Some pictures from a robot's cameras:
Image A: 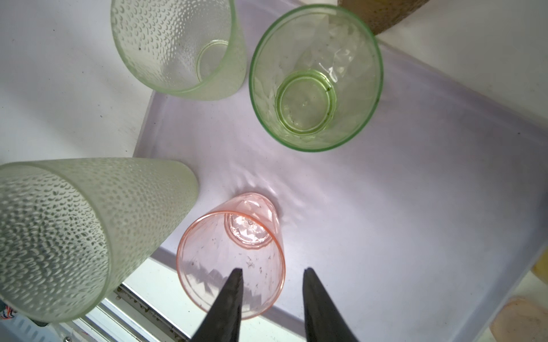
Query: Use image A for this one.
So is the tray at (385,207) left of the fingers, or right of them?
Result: Right.
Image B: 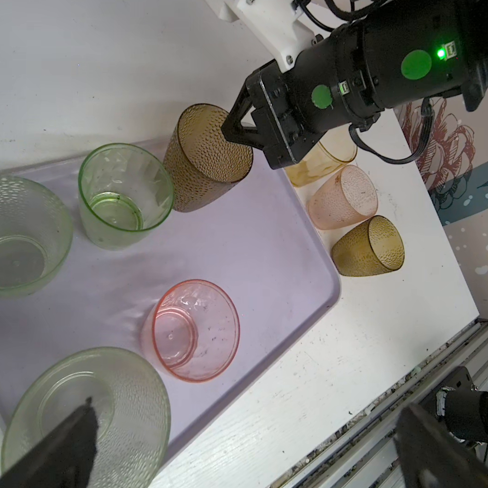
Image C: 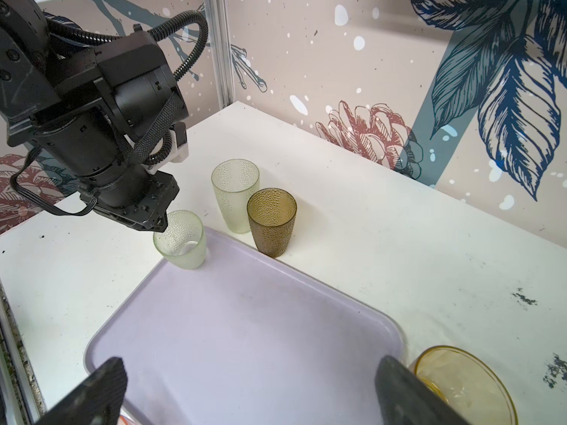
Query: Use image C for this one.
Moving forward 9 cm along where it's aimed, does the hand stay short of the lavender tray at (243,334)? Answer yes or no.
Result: Yes.
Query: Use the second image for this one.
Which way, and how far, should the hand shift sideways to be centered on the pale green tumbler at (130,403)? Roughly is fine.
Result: Left: 6 cm.
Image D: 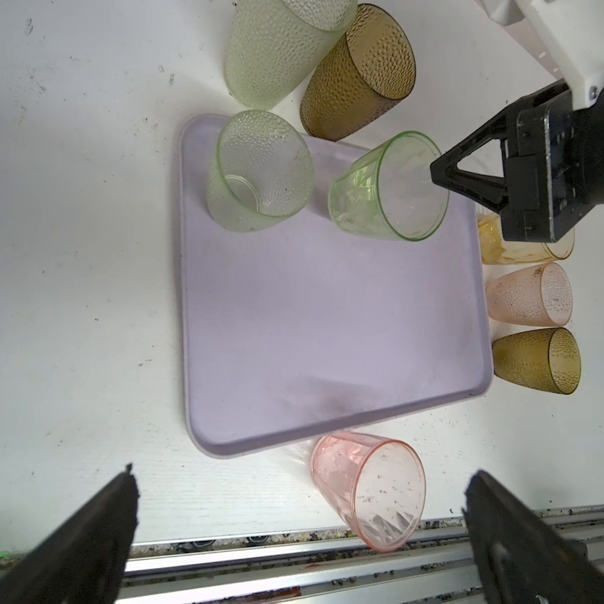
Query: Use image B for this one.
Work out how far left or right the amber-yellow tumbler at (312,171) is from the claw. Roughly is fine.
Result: Right: 10 cm.
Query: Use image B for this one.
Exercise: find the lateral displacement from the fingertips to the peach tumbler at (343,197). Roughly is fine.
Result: Right: 13 cm.
